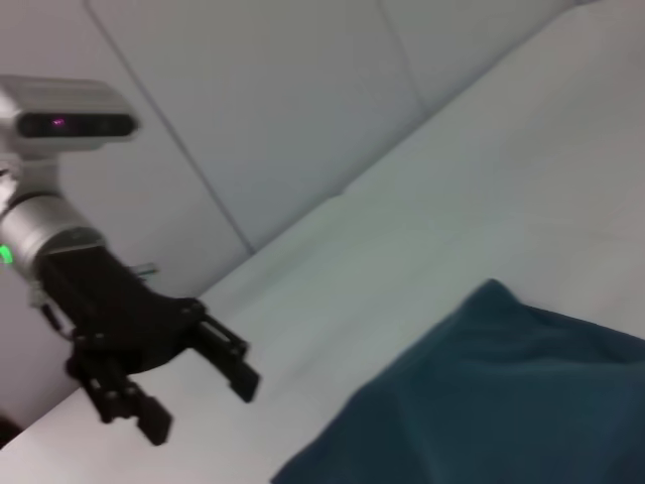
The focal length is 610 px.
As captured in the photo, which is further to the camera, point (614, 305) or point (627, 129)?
point (627, 129)

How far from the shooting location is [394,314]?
0.59 m

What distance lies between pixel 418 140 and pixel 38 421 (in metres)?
0.67

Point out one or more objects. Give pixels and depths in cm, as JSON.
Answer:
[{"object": "pale panelled wall", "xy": [271, 92], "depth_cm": 90.0}, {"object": "blue shirt", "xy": [505, 402], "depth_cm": 43.5}, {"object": "white table", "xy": [422, 243], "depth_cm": 68.5}]

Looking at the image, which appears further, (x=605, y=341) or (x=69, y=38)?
(x=69, y=38)

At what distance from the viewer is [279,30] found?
2.925 feet

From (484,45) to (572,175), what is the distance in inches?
19.17

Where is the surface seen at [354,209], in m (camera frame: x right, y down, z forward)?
(0.036, -0.050, 0.864)

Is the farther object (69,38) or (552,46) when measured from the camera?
(552,46)

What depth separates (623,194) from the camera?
1.893 feet

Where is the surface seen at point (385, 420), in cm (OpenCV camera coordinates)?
(4.4, 13.7, 47.7)

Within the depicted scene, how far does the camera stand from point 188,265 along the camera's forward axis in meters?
0.89

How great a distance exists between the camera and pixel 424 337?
540 millimetres

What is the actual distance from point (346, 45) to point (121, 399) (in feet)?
2.34

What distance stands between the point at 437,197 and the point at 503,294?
0.25 meters

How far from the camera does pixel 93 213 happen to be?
0.81 m

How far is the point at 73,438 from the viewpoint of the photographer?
2.326ft

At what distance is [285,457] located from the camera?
49.8cm
